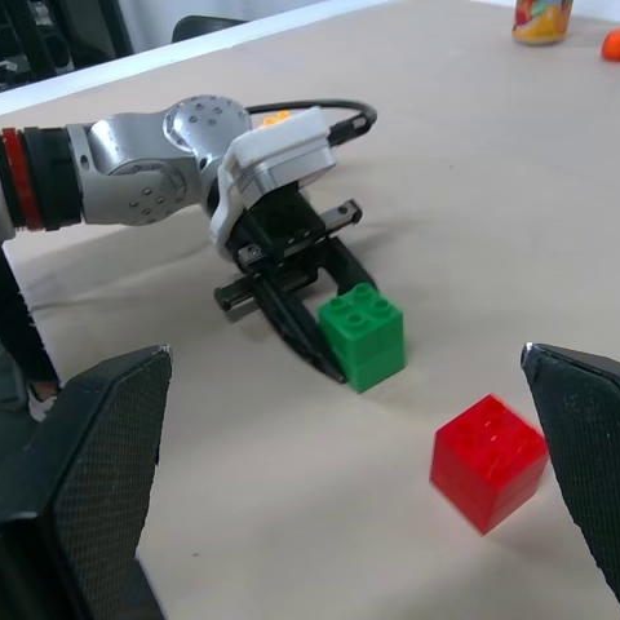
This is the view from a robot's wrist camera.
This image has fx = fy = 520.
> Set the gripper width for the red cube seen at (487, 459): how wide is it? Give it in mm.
Best guess: 42 millimetres.
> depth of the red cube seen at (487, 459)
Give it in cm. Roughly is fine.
Close to 18 centimetres.
